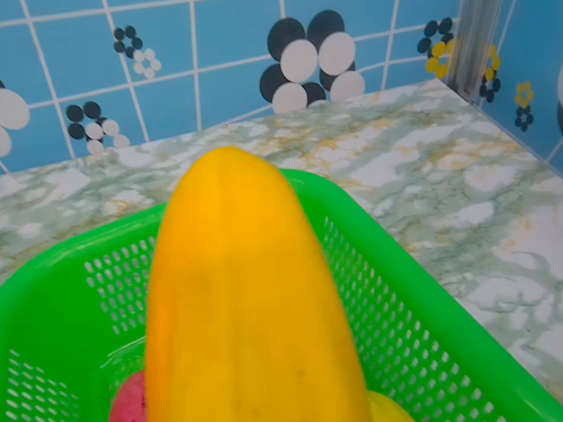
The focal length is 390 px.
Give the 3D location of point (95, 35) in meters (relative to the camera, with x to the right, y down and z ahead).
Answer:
(-0.246, -0.215, 0.521)

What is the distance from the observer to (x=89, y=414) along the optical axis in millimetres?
265

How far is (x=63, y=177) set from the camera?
528 mm

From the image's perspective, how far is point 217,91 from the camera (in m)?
0.597

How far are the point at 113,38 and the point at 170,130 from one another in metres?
0.139

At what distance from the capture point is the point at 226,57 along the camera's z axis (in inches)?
22.57

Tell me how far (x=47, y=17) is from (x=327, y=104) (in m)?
0.389

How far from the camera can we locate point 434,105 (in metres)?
0.574

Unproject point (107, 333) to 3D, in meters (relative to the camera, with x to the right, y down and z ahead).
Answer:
(-0.142, 0.095, 0.301)

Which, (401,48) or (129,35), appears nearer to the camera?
(129,35)

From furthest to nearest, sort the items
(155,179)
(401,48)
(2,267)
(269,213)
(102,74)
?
(401,48) > (102,74) > (155,179) > (2,267) > (269,213)

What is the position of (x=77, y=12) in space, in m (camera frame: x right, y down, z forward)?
(-0.261, -0.235, 0.503)

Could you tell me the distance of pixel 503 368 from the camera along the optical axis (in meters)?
0.188

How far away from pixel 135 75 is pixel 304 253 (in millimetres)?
553

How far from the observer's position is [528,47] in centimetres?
54.8

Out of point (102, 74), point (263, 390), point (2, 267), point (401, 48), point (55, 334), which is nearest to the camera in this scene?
point (263, 390)

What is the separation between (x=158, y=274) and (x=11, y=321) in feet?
0.737

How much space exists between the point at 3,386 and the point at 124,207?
0.920 feet

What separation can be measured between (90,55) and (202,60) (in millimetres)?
151

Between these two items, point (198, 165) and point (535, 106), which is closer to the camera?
point (198, 165)

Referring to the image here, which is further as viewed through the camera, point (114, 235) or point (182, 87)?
point (182, 87)

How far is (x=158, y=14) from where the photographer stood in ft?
1.724

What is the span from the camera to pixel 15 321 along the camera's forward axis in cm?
24.0
